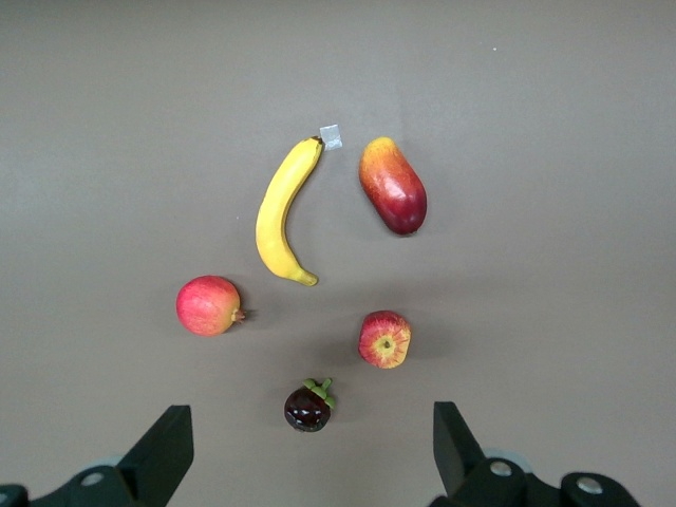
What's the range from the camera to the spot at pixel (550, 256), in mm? About 529 mm.
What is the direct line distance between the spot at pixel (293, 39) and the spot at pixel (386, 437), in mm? About 547 mm.
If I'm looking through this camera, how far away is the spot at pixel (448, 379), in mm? About 561 mm.
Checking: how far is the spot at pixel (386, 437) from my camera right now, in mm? About 578 mm.
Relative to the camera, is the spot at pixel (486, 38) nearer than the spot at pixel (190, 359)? Yes.
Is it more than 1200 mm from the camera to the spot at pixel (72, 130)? No.
